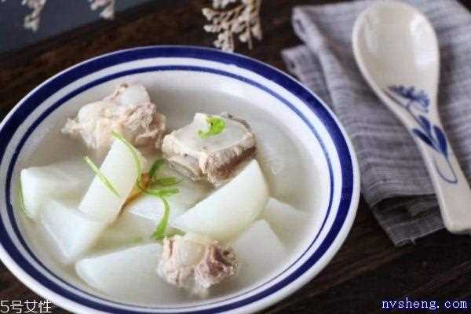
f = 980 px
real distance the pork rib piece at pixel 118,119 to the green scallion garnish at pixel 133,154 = 3.2 centimetres
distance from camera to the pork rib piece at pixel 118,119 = 54.8 centimetres
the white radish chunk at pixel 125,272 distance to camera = 49.0 centimetres
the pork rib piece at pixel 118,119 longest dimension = 5.8 centimetres
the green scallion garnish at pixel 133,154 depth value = 52.5 centimetres
